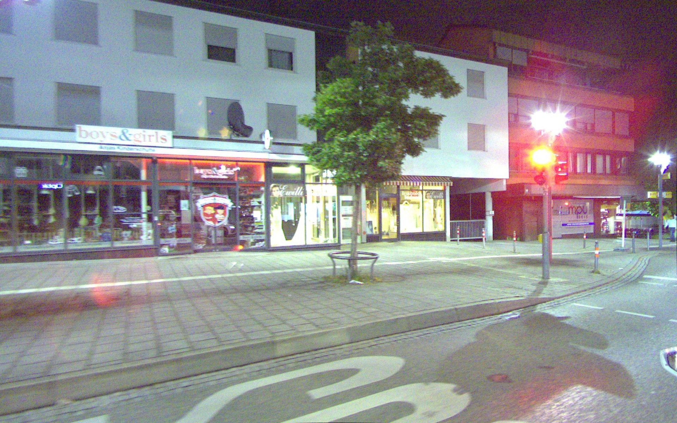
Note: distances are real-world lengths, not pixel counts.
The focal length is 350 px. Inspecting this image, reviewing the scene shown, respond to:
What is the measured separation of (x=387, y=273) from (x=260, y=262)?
3543mm

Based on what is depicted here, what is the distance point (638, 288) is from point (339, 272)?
6648 mm

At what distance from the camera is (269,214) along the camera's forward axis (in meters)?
14.7

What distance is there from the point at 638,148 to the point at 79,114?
38.5 metres

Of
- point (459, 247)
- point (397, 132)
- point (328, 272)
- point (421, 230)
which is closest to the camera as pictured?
point (397, 132)

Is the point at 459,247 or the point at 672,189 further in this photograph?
the point at 672,189

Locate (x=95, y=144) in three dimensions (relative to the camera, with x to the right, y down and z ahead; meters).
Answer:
(-6.76, -1.84, 9.54)

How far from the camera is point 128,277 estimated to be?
24.2 ft

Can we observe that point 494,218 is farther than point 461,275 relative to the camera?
Yes

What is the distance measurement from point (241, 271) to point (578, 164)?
26.6 metres

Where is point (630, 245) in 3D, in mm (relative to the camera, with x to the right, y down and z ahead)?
(15698, 1661, 18812)

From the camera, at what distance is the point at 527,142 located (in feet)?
74.3

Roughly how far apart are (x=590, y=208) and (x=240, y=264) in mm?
27035

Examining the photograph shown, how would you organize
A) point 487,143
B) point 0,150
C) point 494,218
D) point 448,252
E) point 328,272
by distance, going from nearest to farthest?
point 328,272 → point 0,150 → point 448,252 → point 487,143 → point 494,218

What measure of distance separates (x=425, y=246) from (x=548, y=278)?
6.48 metres

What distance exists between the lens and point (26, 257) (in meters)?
9.45

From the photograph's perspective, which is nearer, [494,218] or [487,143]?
[487,143]

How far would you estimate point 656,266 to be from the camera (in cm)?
1129

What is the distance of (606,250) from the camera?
1648 cm

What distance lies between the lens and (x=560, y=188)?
2068 centimetres

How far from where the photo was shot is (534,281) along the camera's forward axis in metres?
8.27

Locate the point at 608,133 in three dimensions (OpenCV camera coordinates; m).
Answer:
(20.22, -5.91, 26.30)

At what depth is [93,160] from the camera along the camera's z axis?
33.9 ft
